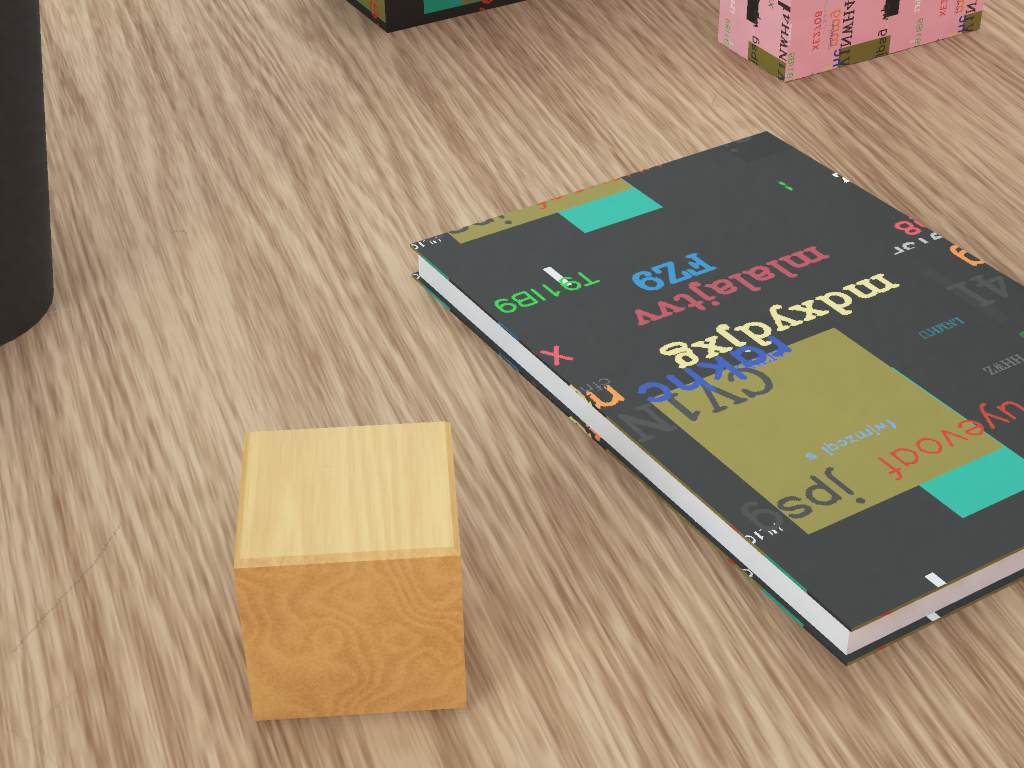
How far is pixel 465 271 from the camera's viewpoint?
0.496m

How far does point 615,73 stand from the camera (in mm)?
627

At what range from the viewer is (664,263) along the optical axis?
49.8cm

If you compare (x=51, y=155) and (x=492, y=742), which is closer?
(x=492, y=742)

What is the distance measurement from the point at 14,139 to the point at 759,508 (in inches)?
8.43

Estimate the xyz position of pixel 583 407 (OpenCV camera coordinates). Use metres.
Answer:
(0.018, 0.006, 0.451)

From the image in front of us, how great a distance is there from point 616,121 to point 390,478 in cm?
26.2

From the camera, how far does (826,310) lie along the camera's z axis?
47.7 cm

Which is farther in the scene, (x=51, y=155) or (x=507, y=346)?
(x=51, y=155)

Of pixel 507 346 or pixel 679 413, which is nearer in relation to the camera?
pixel 679 413

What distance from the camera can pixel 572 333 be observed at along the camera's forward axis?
1.540 ft

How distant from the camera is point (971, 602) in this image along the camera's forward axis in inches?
15.59

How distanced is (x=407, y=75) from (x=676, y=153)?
11.0 cm

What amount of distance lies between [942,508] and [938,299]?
0.301 feet

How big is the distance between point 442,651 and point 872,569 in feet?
0.326

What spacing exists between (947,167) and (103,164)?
27.3cm

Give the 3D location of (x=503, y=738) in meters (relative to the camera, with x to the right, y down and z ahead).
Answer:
(-0.002, 0.073, 0.365)

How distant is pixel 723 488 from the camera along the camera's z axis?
0.414 meters

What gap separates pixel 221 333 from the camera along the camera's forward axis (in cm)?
49.2

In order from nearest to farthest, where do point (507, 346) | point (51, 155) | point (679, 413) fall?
point (679, 413) → point (507, 346) → point (51, 155)

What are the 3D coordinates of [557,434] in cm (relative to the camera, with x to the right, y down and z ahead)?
(1.2, 1.3, 45.1)

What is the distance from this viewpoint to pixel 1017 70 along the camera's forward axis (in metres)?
0.625

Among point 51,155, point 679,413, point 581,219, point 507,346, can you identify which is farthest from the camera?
point 51,155
